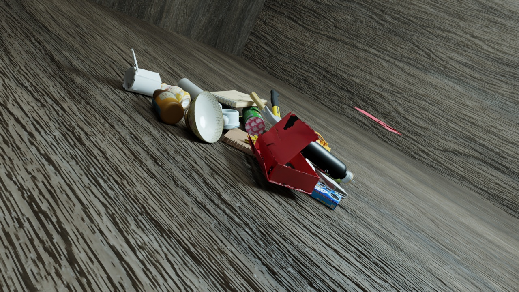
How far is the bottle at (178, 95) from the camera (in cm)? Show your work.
Edges: (161, 83), (188, 106)
Actual span parallel to the image plane ≈ 11.4 cm
Span in pixels = √((188 - 161)² + (106 - 83)²) = 35 px
Focal length ≈ 370 px
Depth = focal length × actual span / span in pixels = 370 × 11.4 / 35 = 120.5 cm
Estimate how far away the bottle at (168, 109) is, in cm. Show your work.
Edges: (157, 89), (177, 122)
Actual span parallel to the image plane ≈ 11.3 cm
Span in pixels = √((177 - 157)² + (122 - 89)²) = 39 px
Depth = focal length × actual span / span in pixels = 370 × 11.3 / 39 = 107.2 cm
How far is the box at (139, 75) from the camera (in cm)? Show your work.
Edges: (133, 49), (123, 87)
Actual span parallel to the image plane ≈ 11.9 cm
Span in pixels = √((133 - 123)² + (87 - 49)²) = 39 px
Depth = focal length × actual span / span in pixels = 370 × 11.9 / 39 = 112.9 cm
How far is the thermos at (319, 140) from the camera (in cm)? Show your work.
Edges: (269, 123), (330, 151)
Actual span parallel to the image plane ≈ 25.4 cm
Span in pixels = √((330 - 269)² + (151 - 123)²) = 67 px
Depth = focal length × actual span / span in pixels = 370 × 25.4 / 67 = 140.3 cm
